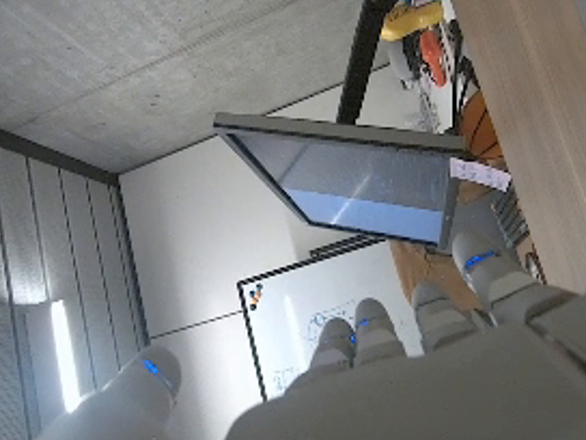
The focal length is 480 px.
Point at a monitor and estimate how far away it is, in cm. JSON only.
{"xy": [358, 177], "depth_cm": 80.6}
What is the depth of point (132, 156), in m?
2.55
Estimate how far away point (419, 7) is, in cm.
122.7
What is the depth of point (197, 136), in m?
2.53
